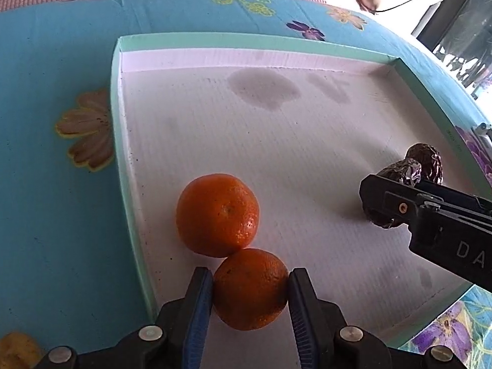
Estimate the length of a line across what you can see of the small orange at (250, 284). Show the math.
Real span ~ 3.6 cm
Endpoints: (249, 331), (252, 248)
Apparent span = sqrt((252 - 249)**2 + (331 - 248)**2) = 83 px
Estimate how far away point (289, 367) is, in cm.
13.3
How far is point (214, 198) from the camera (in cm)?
13.2
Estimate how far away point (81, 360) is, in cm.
6.7
